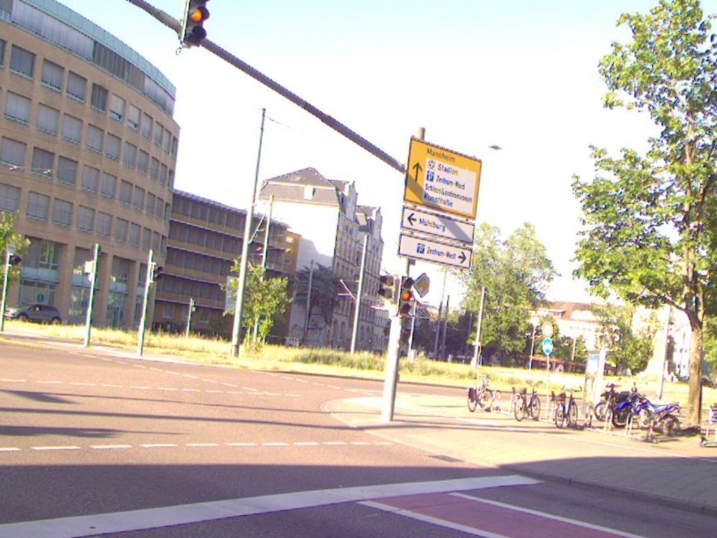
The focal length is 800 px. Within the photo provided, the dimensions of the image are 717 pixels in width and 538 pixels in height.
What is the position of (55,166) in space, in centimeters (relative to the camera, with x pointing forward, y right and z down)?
(7152, -2535, -803)

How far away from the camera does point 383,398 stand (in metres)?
24.8

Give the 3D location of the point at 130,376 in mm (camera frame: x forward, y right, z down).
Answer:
(20231, -5606, 2596)

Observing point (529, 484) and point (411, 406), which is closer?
point (529, 484)

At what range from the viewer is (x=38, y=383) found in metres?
15.5

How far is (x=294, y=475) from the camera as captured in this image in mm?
9088

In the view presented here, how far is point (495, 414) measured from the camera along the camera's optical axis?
24018 mm

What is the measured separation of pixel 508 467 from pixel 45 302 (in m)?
66.3

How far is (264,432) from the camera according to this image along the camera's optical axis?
507 inches

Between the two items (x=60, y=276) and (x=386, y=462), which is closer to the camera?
(x=386, y=462)

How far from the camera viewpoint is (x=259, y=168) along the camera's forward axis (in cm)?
3912

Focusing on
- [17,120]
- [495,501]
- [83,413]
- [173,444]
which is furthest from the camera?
[17,120]

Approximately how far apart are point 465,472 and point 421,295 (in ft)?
22.2

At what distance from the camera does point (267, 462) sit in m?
9.71

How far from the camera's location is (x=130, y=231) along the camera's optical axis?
8217 centimetres

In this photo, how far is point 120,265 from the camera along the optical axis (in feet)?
268

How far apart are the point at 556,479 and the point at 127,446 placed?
20.7 feet

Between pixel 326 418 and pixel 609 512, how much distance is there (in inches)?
332

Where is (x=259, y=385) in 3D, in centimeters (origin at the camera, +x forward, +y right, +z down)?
(2354, -287, 329)

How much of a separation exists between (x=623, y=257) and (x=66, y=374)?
57.8 ft

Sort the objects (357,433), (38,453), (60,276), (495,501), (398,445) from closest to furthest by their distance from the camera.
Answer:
(38,453), (495,501), (398,445), (357,433), (60,276)

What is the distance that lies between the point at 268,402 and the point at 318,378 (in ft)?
38.2

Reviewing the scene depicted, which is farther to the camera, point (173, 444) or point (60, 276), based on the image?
point (60, 276)
